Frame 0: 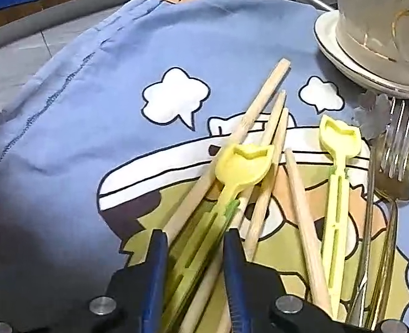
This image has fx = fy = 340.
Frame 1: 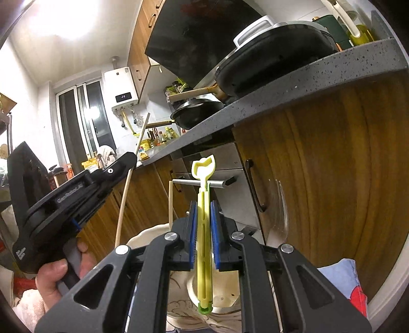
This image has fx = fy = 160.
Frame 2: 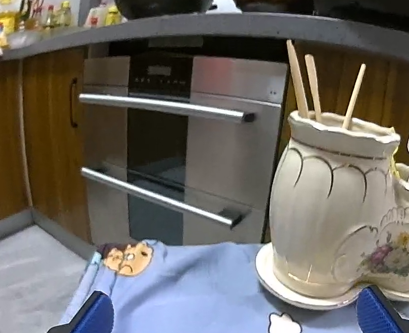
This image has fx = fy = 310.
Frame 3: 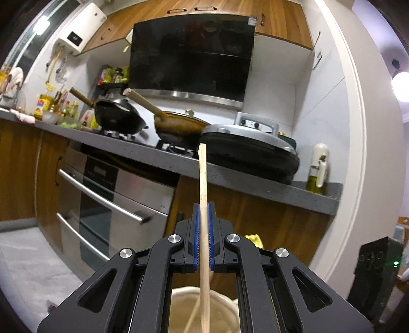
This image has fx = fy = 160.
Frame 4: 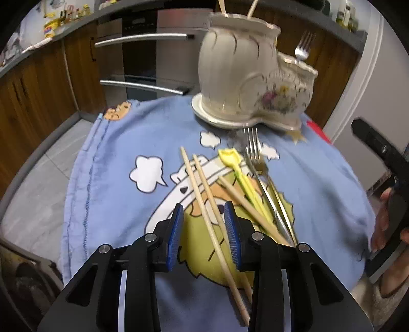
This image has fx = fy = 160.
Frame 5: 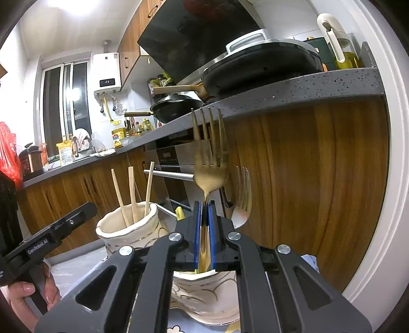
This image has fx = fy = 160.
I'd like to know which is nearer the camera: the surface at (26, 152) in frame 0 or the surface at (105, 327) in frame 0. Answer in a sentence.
I'd say the surface at (105, 327) in frame 0.
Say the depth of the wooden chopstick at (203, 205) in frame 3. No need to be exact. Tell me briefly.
5 inches from the camera.
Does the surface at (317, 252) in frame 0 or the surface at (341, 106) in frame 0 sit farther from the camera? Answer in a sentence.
The surface at (341, 106) in frame 0 is the more distant one.
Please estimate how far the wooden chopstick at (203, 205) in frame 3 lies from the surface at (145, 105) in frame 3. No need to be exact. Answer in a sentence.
It comes to 20 inches.
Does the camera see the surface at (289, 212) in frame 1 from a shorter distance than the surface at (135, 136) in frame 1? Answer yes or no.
Yes
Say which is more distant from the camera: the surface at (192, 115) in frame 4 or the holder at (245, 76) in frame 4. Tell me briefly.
Probably the surface at (192, 115) in frame 4.
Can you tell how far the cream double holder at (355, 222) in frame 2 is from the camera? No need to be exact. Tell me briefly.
Around 7 inches.
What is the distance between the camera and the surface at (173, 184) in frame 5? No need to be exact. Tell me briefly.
28 inches, roughly.
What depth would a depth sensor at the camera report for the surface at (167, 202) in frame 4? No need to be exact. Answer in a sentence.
It's roughly 5 inches from the lens.
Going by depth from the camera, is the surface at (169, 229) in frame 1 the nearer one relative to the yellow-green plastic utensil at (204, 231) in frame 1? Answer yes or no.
No
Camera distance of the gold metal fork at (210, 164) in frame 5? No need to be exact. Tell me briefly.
Close to 5 inches.
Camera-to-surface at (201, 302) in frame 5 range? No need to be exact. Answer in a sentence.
That's 4 inches.
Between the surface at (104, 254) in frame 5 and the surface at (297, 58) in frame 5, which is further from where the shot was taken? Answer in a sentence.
The surface at (104, 254) in frame 5, it's more distant.
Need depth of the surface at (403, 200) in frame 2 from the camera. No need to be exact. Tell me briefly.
Roughly 8 inches.
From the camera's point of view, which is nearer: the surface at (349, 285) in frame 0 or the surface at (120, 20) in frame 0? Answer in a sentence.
It's the surface at (349, 285) in frame 0.
